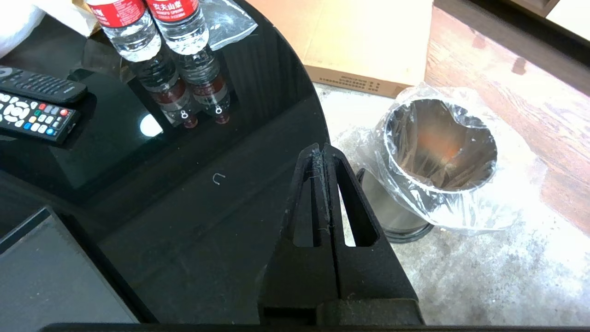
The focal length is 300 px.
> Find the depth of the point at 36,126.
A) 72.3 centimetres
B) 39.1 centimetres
B
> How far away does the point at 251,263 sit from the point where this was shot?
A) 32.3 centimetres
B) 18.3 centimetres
A
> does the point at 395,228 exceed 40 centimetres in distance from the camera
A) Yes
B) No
A
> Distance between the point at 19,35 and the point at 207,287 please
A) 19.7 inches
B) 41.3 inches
A
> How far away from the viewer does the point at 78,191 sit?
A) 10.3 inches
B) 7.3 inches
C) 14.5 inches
C
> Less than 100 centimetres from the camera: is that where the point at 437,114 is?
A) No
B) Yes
B
